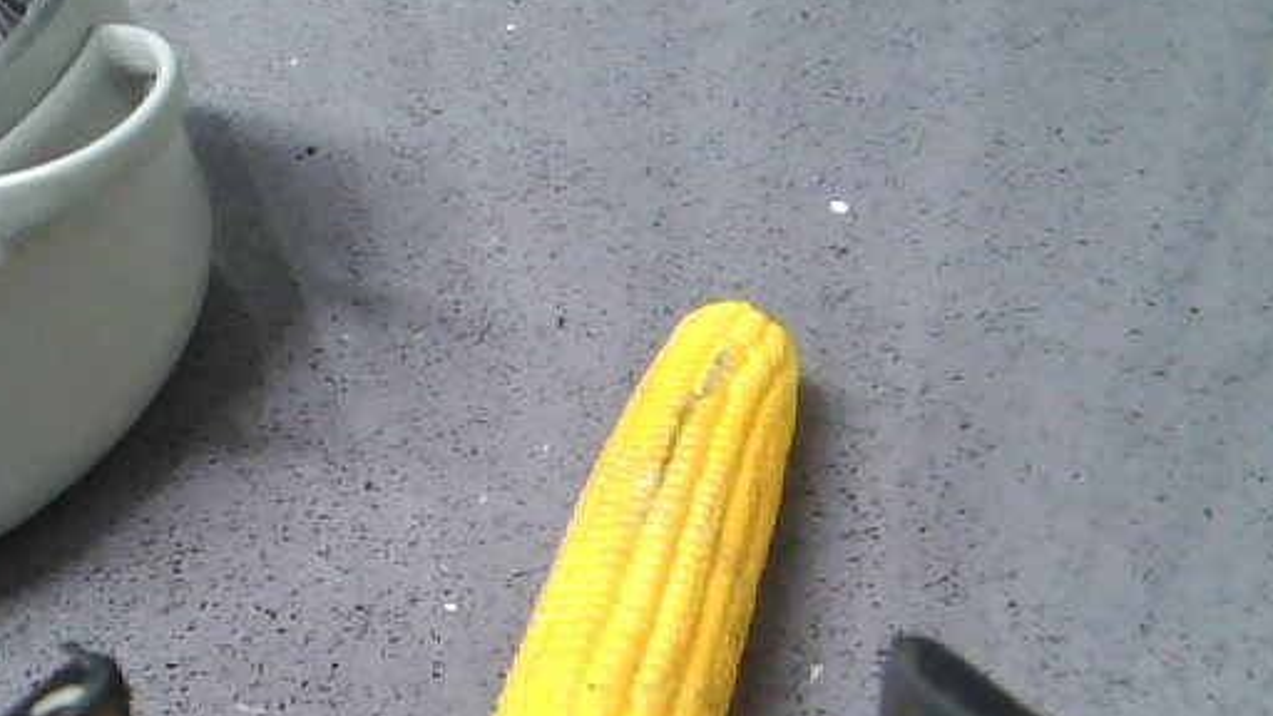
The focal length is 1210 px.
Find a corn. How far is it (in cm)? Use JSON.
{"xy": [622, 674], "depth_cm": 25.8}
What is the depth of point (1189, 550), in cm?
31.8
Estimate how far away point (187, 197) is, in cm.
37.2
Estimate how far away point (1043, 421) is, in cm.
35.2
